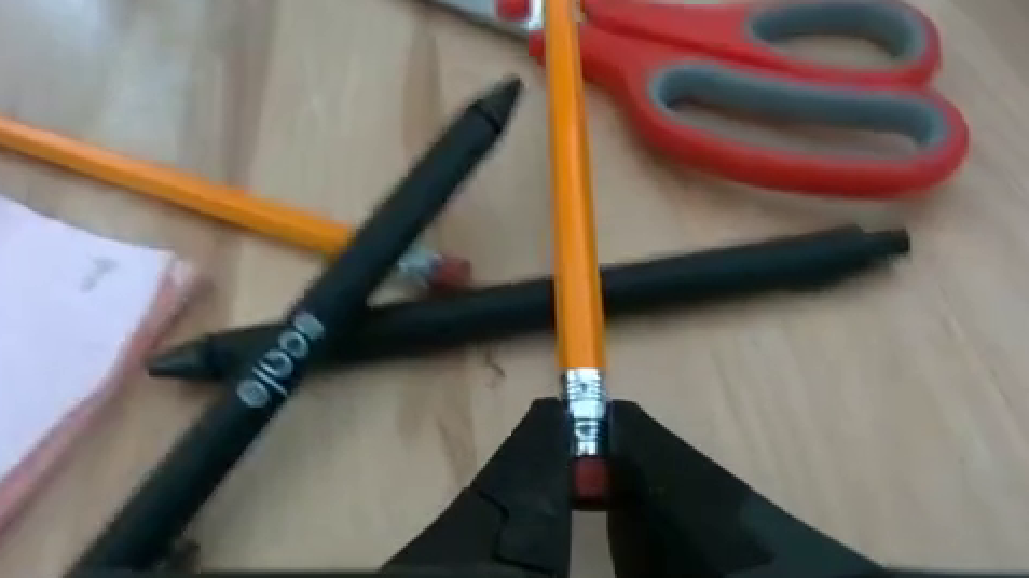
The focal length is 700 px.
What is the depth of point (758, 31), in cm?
17.7
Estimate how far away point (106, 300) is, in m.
0.144
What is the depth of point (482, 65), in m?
0.185
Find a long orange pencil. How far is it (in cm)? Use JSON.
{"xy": [577, 229], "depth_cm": 12.3}
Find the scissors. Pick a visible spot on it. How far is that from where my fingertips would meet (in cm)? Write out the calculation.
Where the fingertips would meet: at (582, 428), depth: about 10.9 cm
Scissors: at (671, 54), depth: about 16.5 cm
Forward = object depth - fingertip depth = 16.5 - 10.9 = 5.6 cm
Right of the fingertips: about 2.7 cm
Down from the fingertips: about -7.9 cm
Straight-line distance = sqrt(forward^2 + right^2 + down^2) = sqrt(5.6^2 + 2.7^2 + (-7.9)^2) = 10.1 cm
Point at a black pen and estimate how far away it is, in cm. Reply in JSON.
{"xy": [805, 262], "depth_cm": 13.0}
